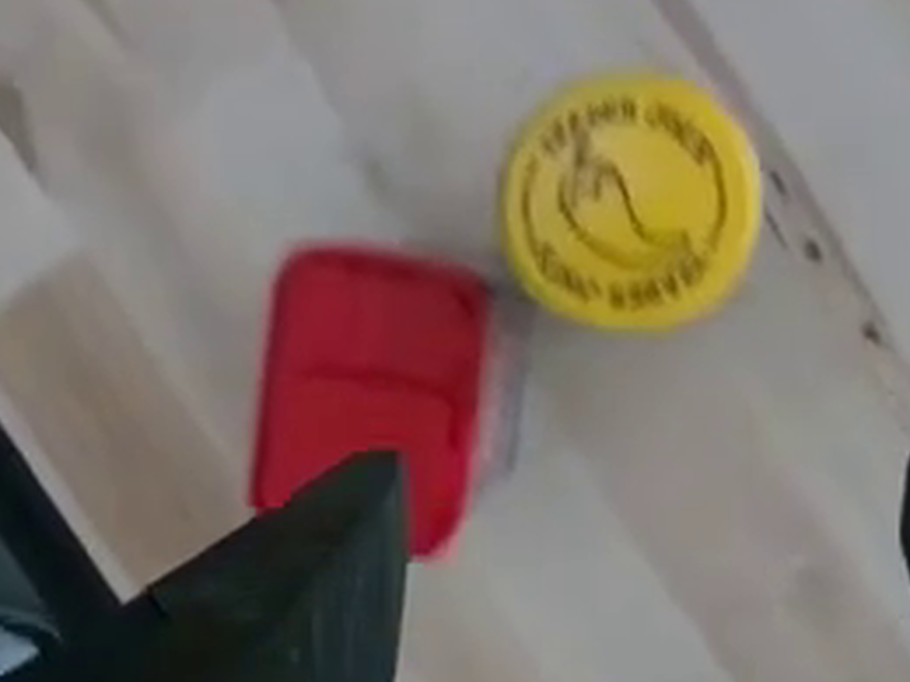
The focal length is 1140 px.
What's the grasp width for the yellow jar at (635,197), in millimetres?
About 48mm

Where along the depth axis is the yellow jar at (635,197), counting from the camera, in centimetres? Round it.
About 21cm

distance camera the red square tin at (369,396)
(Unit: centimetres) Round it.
About 24cm

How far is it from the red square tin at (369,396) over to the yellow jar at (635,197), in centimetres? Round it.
About 8cm

